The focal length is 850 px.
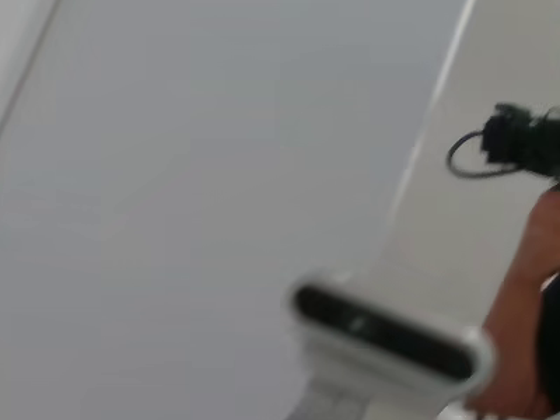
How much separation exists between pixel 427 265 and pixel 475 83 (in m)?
0.39

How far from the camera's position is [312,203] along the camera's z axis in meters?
0.82

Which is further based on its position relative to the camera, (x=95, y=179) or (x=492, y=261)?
(x=492, y=261)

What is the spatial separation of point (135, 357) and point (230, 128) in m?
0.24

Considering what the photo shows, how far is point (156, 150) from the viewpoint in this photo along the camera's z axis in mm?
829

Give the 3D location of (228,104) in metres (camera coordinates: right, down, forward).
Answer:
(-0.050, -0.103, 0.837)

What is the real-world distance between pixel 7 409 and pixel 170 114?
31.8 cm

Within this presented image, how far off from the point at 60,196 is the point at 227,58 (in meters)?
0.21

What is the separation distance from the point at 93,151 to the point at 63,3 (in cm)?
15.6

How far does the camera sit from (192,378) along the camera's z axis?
78.8 cm

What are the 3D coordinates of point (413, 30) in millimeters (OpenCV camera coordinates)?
(132, -177, 852)

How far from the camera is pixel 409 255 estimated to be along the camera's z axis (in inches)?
65.59

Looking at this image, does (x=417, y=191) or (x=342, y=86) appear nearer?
(x=342, y=86)

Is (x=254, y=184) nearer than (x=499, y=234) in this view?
Yes

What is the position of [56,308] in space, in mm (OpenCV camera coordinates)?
(-211, 93, 802)

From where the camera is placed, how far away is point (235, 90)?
0.84 m

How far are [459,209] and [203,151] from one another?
0.96 metres

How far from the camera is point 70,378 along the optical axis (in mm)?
790

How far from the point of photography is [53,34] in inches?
33.67

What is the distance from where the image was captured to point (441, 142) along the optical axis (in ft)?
5.63

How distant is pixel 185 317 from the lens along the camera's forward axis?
798 millimetres
